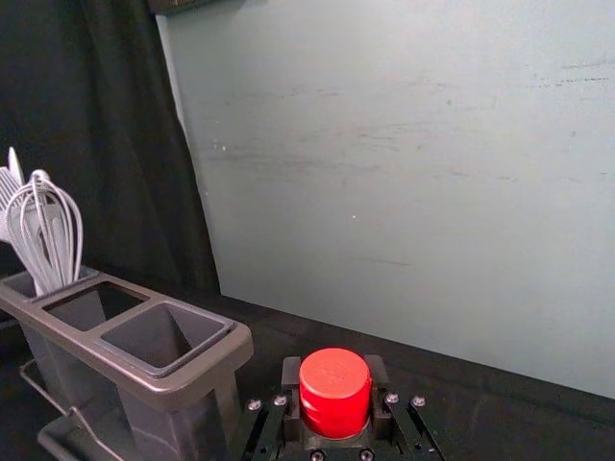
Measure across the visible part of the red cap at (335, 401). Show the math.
Actual size ≈ 3.0 cm
Edge pixels: (335, 349), (335, 437)
Size in the image = 437 − 349 = 88 px
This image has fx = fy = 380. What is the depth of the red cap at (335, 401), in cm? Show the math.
Distance from the camera = focal length × actual size ÷ size in the image = 380 × 3.0 ÷ 88 = 13.0 cm
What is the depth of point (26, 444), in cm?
34.5
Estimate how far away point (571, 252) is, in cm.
57.8
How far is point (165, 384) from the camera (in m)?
0.169
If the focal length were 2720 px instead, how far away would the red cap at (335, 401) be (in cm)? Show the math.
Distance from the camera = focal length × actual size ÷ size in the image = 2720 × 3.0 ÷ 88 = 92.7 cm
